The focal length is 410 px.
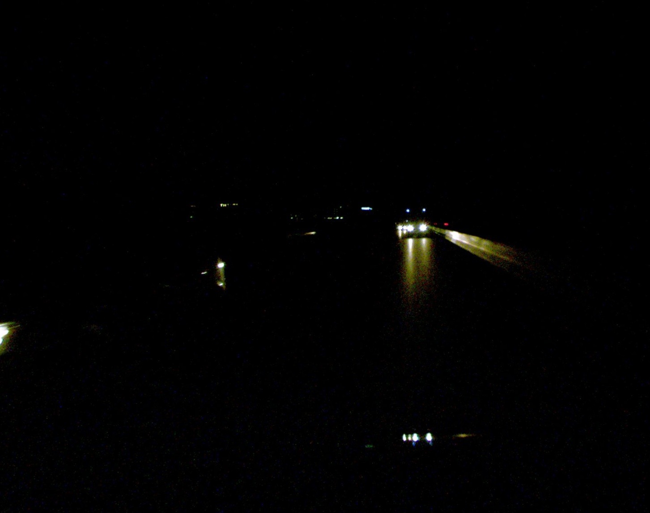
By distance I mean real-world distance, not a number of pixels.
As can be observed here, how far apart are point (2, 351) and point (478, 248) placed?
654 inches

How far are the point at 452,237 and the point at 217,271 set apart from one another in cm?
2735

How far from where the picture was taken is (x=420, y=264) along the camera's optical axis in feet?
51.4

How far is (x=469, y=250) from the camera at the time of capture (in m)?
19.8

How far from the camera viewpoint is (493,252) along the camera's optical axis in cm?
1384

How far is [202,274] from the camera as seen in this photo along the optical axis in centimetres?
664

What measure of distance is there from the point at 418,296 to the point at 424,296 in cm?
12

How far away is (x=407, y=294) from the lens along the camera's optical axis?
934 centimetres

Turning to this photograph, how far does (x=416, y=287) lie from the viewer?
10.3 metres

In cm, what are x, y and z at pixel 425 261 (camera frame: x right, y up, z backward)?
(423, -24, -1668)

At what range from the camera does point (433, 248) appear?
24.0 metres

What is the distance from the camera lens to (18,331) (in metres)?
4.24

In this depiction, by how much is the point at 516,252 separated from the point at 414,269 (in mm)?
4209

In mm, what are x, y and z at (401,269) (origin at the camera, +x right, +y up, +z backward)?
(2787, -477, -14445)

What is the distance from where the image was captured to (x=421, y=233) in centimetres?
4420

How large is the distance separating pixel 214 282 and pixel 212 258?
1.28ft

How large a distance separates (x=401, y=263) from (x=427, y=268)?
2.20 metres

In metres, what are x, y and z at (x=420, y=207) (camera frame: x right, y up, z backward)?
(11.00, 5.58, -45.61)
